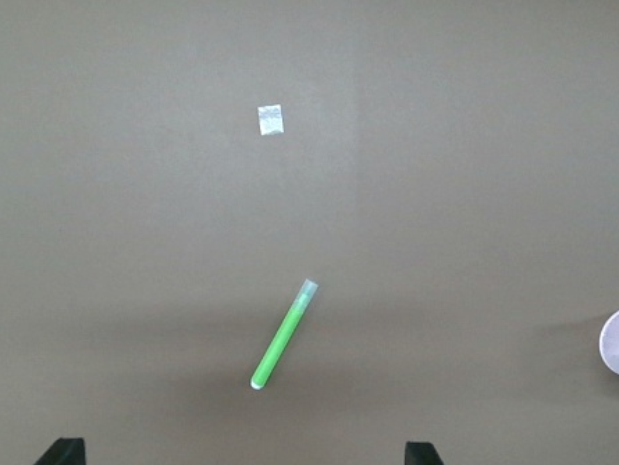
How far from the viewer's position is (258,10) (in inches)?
21.92

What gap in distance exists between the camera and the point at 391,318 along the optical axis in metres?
0.593

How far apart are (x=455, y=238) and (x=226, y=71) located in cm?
30.1

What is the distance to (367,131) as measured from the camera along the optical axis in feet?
1.887

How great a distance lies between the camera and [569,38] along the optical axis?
1.916 feet

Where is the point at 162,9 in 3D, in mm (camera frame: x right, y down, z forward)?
(-151, -228, 549)

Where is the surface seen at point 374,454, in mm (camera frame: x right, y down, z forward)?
(73, 250, 603)

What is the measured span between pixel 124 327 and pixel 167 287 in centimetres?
6.5

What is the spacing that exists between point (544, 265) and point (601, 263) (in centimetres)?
6.4

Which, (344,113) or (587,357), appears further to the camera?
(587,357)

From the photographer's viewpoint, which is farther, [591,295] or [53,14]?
[591,295]

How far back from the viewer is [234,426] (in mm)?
588

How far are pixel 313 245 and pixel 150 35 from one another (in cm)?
27.5

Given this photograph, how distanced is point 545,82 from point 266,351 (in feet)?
1.358

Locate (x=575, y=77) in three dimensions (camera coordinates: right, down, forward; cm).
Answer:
(28.1, -16.4, 58.8)

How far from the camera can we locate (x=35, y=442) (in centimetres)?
57.2

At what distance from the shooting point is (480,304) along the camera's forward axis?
0.599 m

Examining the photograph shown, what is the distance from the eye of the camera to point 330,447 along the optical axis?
0.599 metres

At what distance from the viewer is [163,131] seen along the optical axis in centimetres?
55.9
